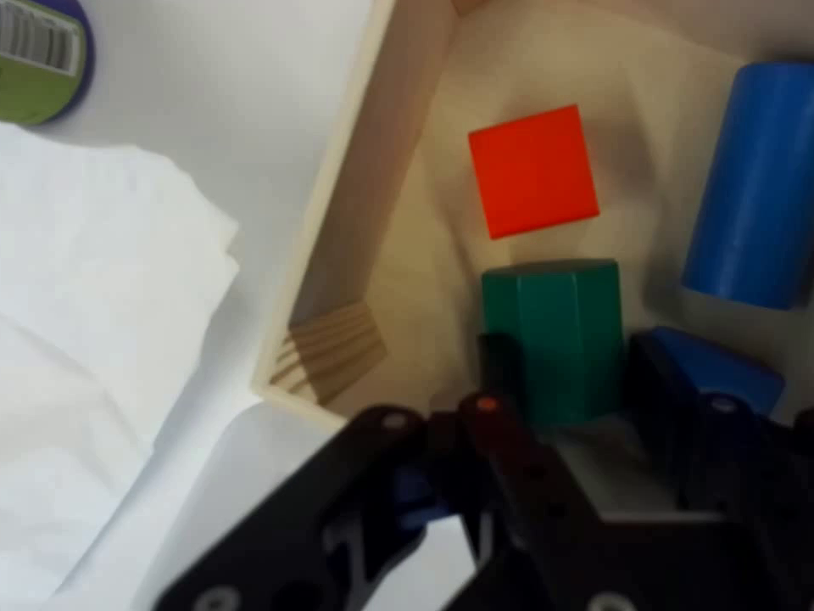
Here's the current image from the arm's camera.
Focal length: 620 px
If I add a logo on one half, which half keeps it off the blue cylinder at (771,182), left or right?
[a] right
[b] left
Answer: b
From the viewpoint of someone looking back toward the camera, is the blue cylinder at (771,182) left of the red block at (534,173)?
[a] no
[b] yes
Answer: b
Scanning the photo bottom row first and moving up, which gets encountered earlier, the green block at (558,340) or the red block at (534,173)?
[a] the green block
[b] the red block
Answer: a
